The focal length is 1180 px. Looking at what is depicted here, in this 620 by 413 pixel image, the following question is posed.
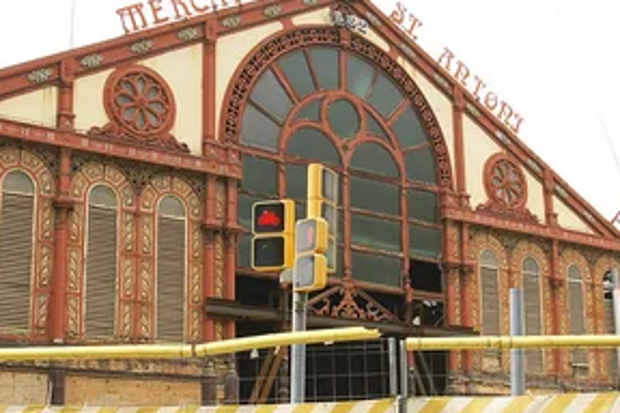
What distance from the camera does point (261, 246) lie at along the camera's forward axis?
1080cm

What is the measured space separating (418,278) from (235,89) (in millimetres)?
7308

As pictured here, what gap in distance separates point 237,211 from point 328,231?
17.8m

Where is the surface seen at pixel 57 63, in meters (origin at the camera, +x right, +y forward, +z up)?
(-5.60, 26.35, 3.16)

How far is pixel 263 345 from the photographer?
8.45 metres

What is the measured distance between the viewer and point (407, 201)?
32022 millimetres

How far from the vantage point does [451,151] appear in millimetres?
33227

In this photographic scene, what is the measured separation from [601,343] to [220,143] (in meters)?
21.0

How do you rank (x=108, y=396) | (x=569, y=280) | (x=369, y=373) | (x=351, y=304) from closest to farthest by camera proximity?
(x=369, y=373) < (x=108, y=396) < (x=351, y=304) < (x=569, y=280)

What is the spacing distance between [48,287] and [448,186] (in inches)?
482

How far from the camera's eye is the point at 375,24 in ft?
108

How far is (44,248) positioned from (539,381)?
1473cm

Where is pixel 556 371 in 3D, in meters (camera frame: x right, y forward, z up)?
(7.02, 33.56, -4.69)

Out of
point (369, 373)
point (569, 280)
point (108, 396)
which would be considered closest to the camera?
point (369, 373)

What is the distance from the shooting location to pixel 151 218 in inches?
1065

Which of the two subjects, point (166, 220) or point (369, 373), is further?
point (166, 220)

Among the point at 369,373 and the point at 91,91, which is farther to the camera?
the point at 91,91

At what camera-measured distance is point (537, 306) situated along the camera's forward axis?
111ft

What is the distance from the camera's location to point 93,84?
27002 mm

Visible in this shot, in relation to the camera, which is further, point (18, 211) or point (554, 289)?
point (554, 289)

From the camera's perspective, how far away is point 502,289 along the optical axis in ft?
110

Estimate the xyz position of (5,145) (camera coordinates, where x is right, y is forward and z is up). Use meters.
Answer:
(-6.52, 25.42, 1.31)

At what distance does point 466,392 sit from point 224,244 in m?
7.42
